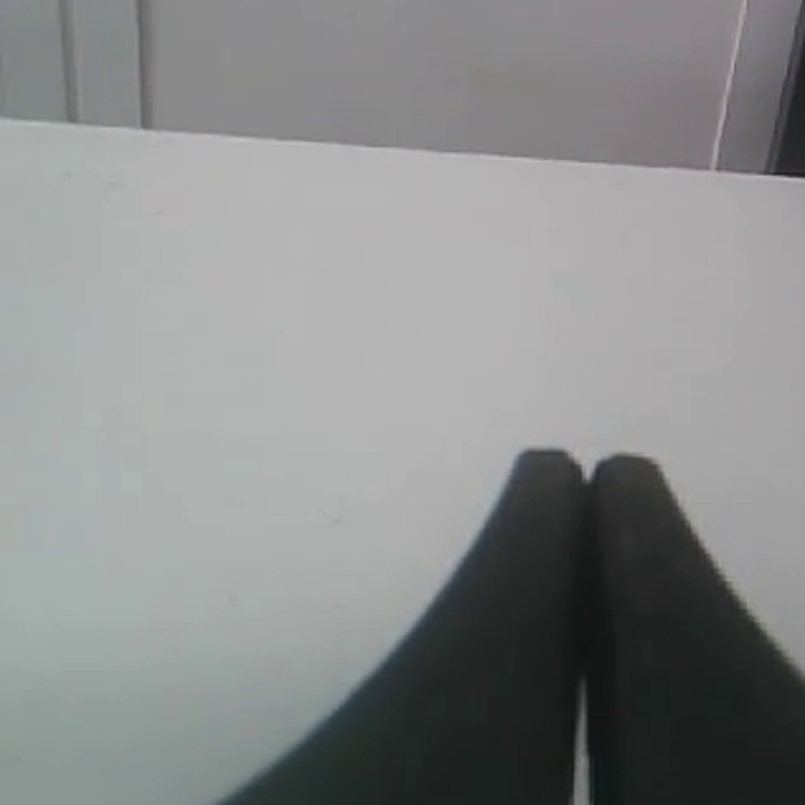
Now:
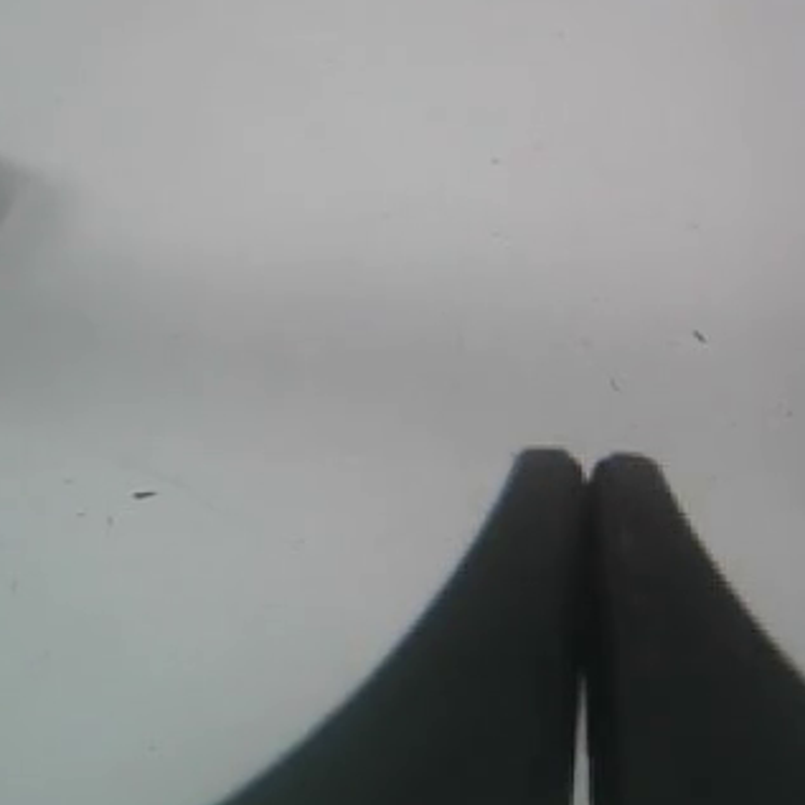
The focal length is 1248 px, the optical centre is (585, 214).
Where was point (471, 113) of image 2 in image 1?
[317, 467]
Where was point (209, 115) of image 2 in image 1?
[53, 494]
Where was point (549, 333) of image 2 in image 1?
hidden
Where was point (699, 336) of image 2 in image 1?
hidden
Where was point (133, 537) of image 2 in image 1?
out of view
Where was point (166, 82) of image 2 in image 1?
[10, 461]
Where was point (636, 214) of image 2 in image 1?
hidden
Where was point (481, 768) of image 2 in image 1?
on the gripper
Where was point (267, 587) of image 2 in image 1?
out of view
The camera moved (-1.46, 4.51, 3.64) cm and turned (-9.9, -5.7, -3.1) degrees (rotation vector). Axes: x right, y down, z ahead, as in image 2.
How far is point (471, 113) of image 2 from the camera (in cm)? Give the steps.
Same point in image 1: (317, 467)
Lens distortion: small
Without the rotation = (317, 467) rotated by (9.9, 5.7, 3.1) degrees = (442, 235)
Disparity in y = 235 - 113 = 122 px
Pixels from centre = 235 - 214 = 21 px
Depth = (focal length * move down - pixels from centre * move ahead) / disparity = (1248 * 4.51 - 21 * 3.64) / 122 = (5628.48 - 76.44) / 122 = 5552.04 / 122 = 45.5 cm
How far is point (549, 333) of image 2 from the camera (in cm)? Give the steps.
Same point in image 1: hidden, so can't triangulate
Depth by eye ~ 37.0 cm
